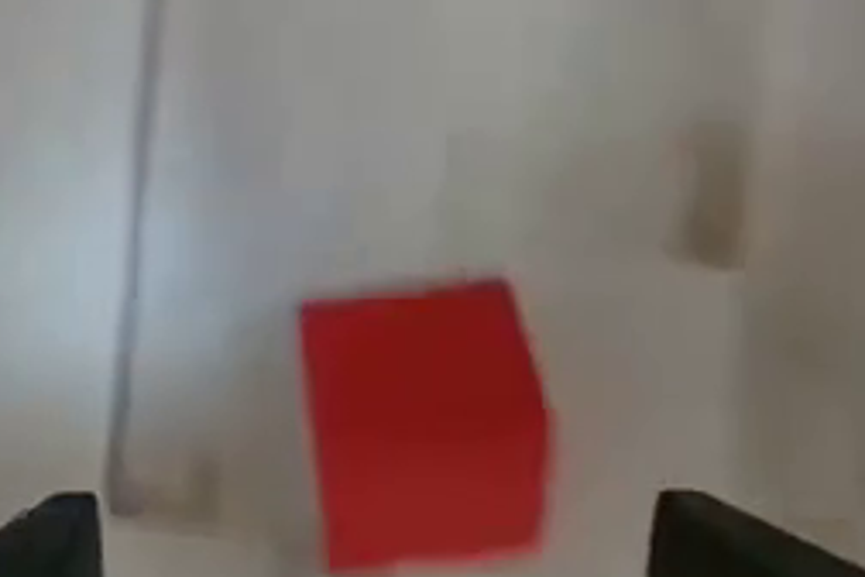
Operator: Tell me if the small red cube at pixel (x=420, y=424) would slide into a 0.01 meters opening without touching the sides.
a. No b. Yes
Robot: a. No
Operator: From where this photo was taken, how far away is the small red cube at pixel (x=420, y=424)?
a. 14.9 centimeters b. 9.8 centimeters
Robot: a. 14.9 centimeters
